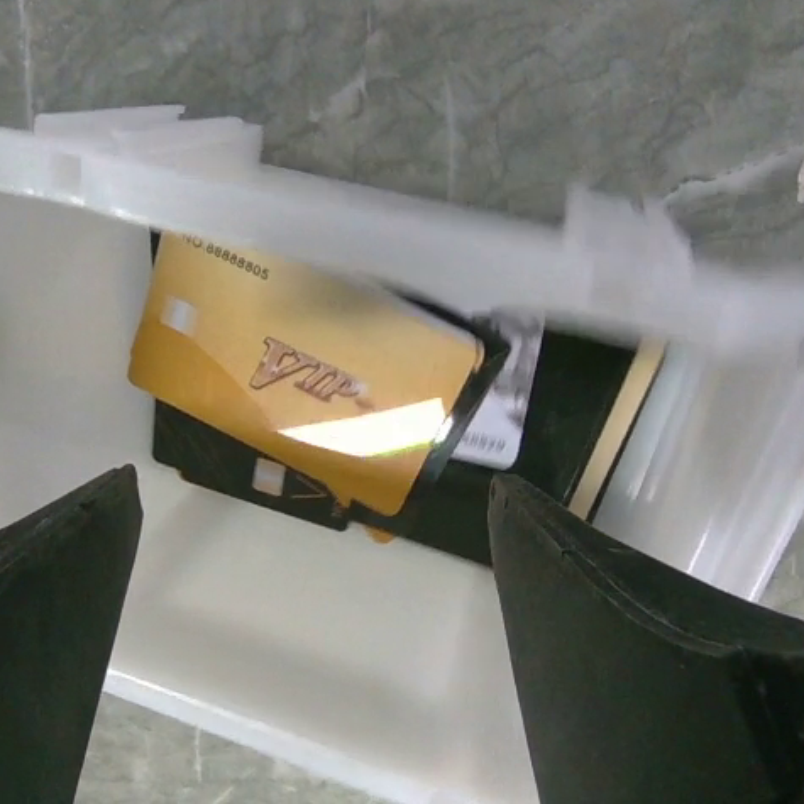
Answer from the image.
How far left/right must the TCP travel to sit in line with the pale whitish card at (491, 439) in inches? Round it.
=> right by 2 inches
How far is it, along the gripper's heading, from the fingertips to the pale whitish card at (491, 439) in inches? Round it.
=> 1 inch
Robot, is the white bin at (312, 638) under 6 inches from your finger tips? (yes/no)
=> yes
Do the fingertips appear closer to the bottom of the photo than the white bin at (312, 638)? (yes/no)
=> no
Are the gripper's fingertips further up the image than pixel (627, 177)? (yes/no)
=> no
